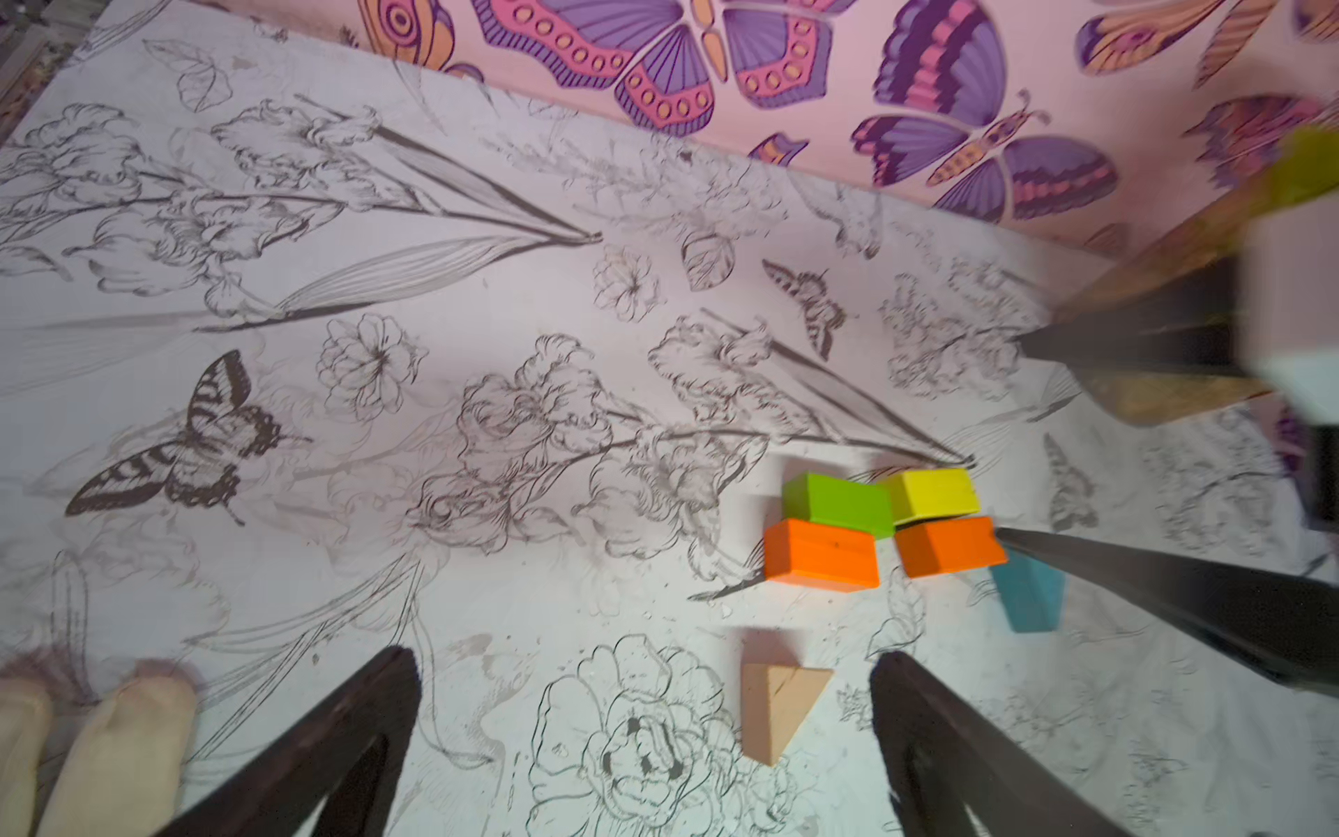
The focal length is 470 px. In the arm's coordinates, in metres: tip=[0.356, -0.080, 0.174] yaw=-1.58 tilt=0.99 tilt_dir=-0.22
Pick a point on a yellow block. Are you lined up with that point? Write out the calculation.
Yellow block: at (932, 495)
Going straight down, the gripper lands at: (549, 678)
Error right in the image: about 0.244 m
Error up in the image: about 0.101 m
Image right, in the arm's axes = (cos(yaw), sin(yaw)) = (cos(-1.58), sin(-1.58)) = (-0.009, -1.000)
Image up, in the arm's axes = (-sin(yaw), cos(yaw)) = (1.000, -0.009)
Move = error right * image right + error up * image up = 0.244 * (-0.009, -1.000) + 0.101 * (1.000, -0.009) = (0.099, -0.245) m
Target = tip + move = (0.356, -0.080) + (0.099, -0.245) = (0.455, -0.325) m
Length of the move = sqrt(0.099^2 + (-0.245)^2) = 0.264 m
Lined up (within 0.02 m)? 0.264 >= 0.02, so no
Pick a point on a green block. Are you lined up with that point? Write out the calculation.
Green block: at (825, 501)
Going straight down, the gripper lands at: (549, 678)
Error right in the image: about 0.156 m
Error up in the image: about 0.089 m
Image right, in the arm's axes = (cos(yaw), sin(yaw)) = (cos(-1.58), sin(-1.58)) = (-0.009, -1.000)
Image up, in the arm's axes = (-sin(yaw), cos(yaw)) = (1.000, -0.009)
Move = error right * image right + error up * image up = 0.156 * (-0.009, -1.000) + 0.089 * (1.000, -0.009) = (0.088, -0.157) m
Target = tip + move = (0.356, -0.080) + (0.088, -0.157) = (0.444, -0.237) m
Length of the move = sqrt(0.088^2 + (-0.157)^2) = 0.180 m
Lined up (within 0.02 m)? 0.180 >= 0.02, so no
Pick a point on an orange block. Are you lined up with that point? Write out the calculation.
Orange block: at (816, 556)
Going straight down, the gripper lands at: (549, 678)
Error right in the image: about 0.144 m
Error up in the image: about 0.058 m
Image right, in the arm's axes = (cos(yaw), sin(yaw)) = (cos(-1.58), sin(-1.58)) = (-0.009, -1.000)
Image up, in the arm's axes = (-sin(yaw), cos(yaw)) = (1.000, -0.009)
Move = error right * image right + error up * image up = 0.144 * (-0.009, -1.000) + 0.058 * (1.000, -0.009) = (0.057, -0.145) m
Target = tip + move = (0.356, -0.080) + (0.057, -0.145) = (0.413, -0.225) m
Length of the move = sqrt(0.057^2 + (-0.145)^2) = 0.156 m
Lined up (within 0.02 m)? 0.156 >= 0.02, so no
